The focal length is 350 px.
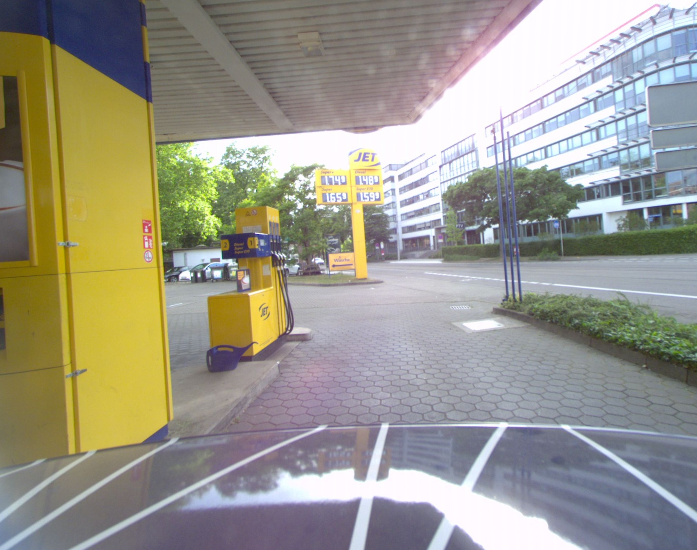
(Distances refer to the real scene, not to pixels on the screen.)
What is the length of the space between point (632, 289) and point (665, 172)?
290 inches

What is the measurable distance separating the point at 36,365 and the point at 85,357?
0.93ft

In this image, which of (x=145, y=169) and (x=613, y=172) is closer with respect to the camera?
(x=145, y=169)

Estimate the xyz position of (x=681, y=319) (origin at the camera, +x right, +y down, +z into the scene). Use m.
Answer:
(7.08, 0.97, 6.81)

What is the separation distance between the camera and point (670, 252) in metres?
22.4

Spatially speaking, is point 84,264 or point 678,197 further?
point 678,197

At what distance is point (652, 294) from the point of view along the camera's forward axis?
10023mm

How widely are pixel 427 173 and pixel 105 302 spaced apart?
71227 millimetres

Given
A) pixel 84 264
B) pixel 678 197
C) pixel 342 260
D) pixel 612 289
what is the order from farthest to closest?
1. pixel 678 197
2. pixel 342 260
3. pixel 612 289
4. pixel 84 264

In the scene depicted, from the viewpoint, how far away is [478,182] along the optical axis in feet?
104

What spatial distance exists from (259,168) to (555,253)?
46467 millimetres

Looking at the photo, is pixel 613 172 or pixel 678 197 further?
pixel 613 172

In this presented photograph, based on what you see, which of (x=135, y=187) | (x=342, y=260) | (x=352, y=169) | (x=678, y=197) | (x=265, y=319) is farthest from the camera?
(x=678, y=197)

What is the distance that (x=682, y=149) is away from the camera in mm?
5461

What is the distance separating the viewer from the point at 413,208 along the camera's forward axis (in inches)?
2971

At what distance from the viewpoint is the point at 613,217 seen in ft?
111

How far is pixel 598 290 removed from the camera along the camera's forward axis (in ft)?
37.9

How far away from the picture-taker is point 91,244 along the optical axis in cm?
238

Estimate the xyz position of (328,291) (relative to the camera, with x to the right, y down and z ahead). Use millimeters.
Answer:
(-892, 796, 17995)

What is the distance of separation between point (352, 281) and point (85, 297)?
18.7 metres

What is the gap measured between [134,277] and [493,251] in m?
42.3

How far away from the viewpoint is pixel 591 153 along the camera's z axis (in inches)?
1358

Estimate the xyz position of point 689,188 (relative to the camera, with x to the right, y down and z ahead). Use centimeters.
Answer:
(3025, -760, 2744)
